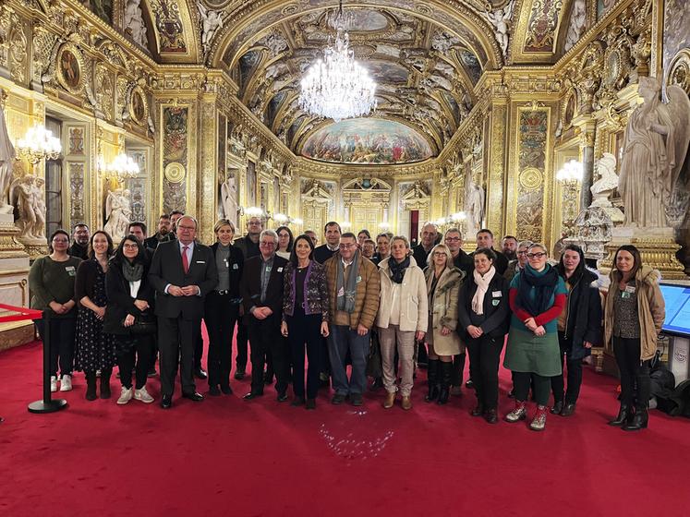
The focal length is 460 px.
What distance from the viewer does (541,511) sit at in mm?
2955

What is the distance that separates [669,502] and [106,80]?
12332mm

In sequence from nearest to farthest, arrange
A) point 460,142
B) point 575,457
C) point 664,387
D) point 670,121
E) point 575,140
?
point 575,457 < point 664,387 < point 670,121 < point 575,140 < point 460,142

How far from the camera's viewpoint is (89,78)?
1000 centimetres

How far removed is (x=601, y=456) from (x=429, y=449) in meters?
1.37

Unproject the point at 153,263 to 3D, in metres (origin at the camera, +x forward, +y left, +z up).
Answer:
(4.57, 1.88, -0.05)

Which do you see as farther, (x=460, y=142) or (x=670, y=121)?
(x=460, y=142)

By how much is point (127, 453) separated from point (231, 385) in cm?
181

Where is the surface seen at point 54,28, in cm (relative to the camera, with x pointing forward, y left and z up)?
(867, 543, 430)

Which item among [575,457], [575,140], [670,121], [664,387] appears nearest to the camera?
[575,457]

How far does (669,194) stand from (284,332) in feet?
17.7

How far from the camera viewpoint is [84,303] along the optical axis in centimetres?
461

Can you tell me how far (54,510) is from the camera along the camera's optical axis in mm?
2855

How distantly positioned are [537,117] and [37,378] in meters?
13.3

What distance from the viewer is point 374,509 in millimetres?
2957

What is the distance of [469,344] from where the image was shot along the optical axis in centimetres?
456

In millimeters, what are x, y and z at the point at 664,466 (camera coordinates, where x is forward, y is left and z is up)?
(3570, -2455, -1600)

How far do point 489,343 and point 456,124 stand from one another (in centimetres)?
1919

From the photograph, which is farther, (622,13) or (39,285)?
(622,13)

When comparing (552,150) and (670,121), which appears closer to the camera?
(670,121)

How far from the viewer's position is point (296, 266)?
4.66m

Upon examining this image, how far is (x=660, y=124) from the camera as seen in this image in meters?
6.04

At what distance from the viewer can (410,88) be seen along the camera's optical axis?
22.4 meters
